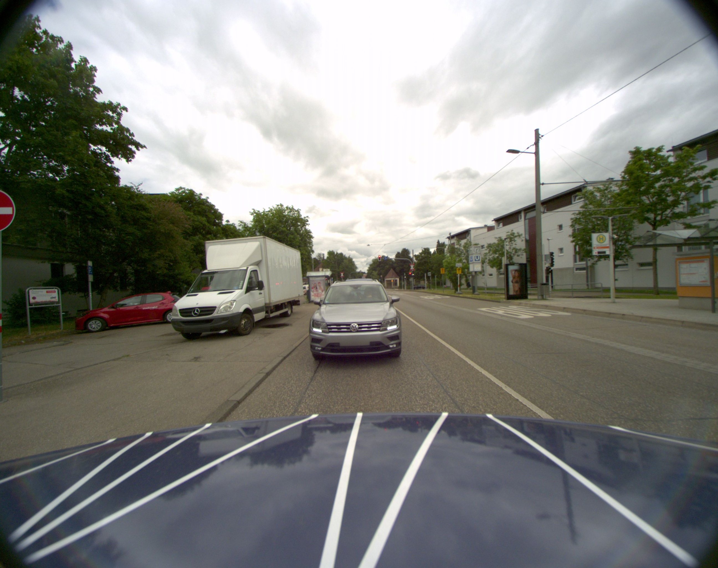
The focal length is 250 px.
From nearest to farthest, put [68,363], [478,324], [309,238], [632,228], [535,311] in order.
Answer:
1. [68,363]
2. [478,324]
3. [535,311]
4. [632,228]
5. [309,238]

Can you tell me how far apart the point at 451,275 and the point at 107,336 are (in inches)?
1006

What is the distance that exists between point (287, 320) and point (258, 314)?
3.30m

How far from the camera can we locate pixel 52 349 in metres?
7.22

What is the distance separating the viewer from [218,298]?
7.53 m

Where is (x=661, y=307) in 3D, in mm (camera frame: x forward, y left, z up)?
(10062, -12016, -829)

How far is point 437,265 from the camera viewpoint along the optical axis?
57574 mm

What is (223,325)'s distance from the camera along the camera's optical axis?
22.9ft

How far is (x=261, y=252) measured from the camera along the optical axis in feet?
30.5

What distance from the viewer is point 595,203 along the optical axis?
21.4m

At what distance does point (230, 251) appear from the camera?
9077 mm

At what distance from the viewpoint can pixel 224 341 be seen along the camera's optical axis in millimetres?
7785

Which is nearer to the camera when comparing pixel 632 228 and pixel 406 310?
pixel 406 310

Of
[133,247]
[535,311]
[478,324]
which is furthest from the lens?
[133,247]

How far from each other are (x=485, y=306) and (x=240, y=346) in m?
13.8

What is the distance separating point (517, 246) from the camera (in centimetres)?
3559

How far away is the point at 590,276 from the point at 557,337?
85.7ft

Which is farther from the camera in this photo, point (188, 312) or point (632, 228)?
point (632, 228)

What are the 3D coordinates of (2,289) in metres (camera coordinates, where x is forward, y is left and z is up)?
(13.23, 18.79, -0.12)

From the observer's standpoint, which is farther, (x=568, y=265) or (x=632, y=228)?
(x=568, y=265)

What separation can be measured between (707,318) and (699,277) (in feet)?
5.41

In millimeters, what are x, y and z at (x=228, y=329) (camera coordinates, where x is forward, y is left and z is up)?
(7054, 3705, -1196)

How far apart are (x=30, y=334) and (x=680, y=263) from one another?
25008 millimetres
